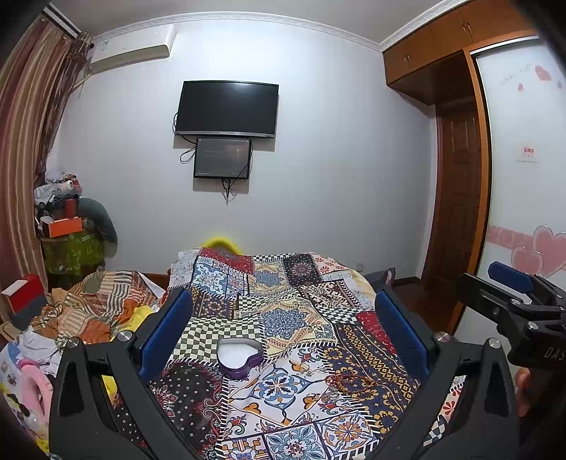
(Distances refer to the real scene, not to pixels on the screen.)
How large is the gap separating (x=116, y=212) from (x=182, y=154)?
725 millimetres

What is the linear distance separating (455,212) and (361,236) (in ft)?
3.330

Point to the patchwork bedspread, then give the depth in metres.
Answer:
(283, 308), 0.599 metres

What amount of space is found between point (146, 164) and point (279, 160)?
1.029 meters

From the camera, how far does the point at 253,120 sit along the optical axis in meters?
1.409

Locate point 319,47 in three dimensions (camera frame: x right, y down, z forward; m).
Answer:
(0.323, -1.612, 1.427)

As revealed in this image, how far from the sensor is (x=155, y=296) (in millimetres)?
921

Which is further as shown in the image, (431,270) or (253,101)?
(431,270)

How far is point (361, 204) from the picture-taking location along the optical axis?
5.899 ft

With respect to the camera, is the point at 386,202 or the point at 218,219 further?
the point at 386,202

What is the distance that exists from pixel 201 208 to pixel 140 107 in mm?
1006

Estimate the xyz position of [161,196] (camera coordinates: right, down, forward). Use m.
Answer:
(-0.917, -0.241, 1.439)

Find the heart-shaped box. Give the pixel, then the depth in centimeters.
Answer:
[240,356], 38.0 centimeters

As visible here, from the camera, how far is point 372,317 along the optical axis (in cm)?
54.0

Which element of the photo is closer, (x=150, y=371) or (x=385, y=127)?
(x=150, y=371)

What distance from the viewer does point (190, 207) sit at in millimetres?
1510

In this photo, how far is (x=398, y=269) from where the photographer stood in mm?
2062

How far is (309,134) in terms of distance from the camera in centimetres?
158.4

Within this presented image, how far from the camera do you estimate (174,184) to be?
1.446 metres
